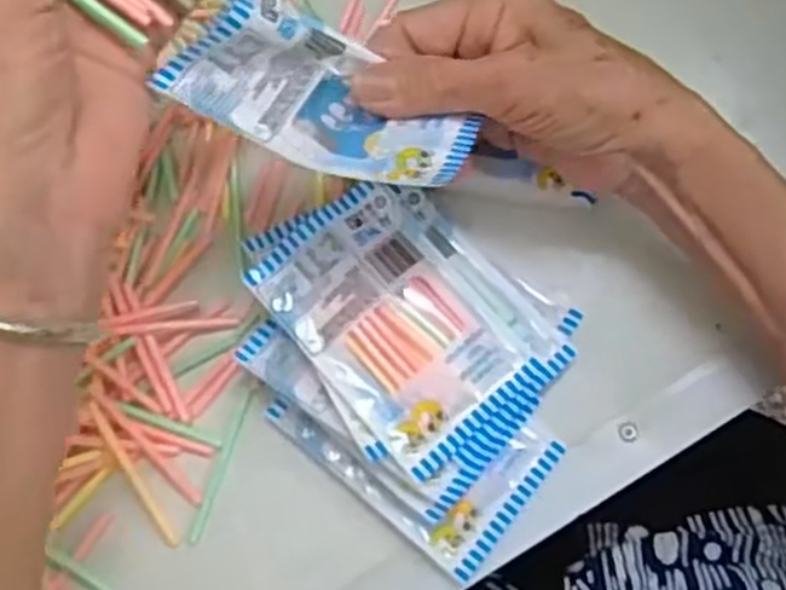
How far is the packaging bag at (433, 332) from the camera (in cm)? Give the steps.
Edge pixels: (282, 222), (452, 461)
Physical span ≈ 11.7 cm
Span in the image = sqrt((452 - 282)^2 + (461 - 222)^2) = 293 px
Focal length ≈ 950 px
Depth = focal length * physical span / span in the image = 950 * 11.7 / 293 = 37.9 cm
